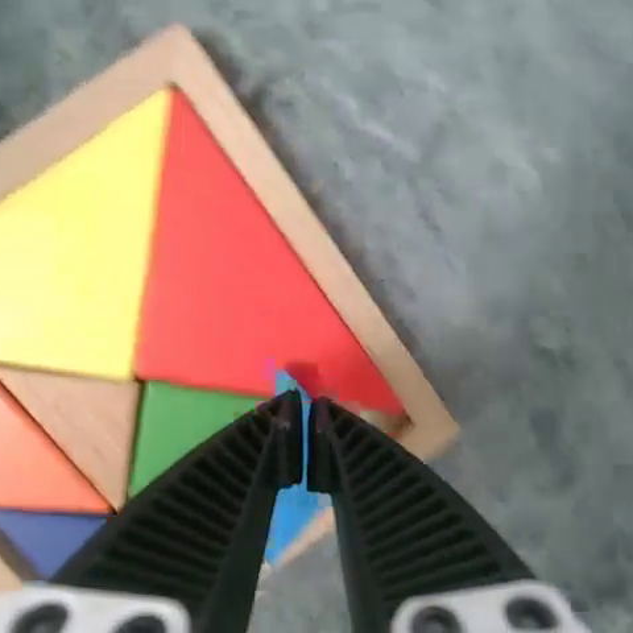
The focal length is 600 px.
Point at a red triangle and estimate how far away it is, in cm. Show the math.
Position in the image: (235, 309)
Edge pixels: (136, 358), (290, 249)
Apparent span = √((290 − 136)² + (358 − 249)²) = 189 px
Real span ≈ 4.7 cm
Distance = focal length × real span ÷ apparent span = 600 × 4.7 ÷ 189 = 14.9 cm
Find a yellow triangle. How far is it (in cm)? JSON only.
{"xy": [36, 286], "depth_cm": 14.3}
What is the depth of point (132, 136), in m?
0.14
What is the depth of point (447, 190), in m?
0.17
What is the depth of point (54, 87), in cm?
15.2
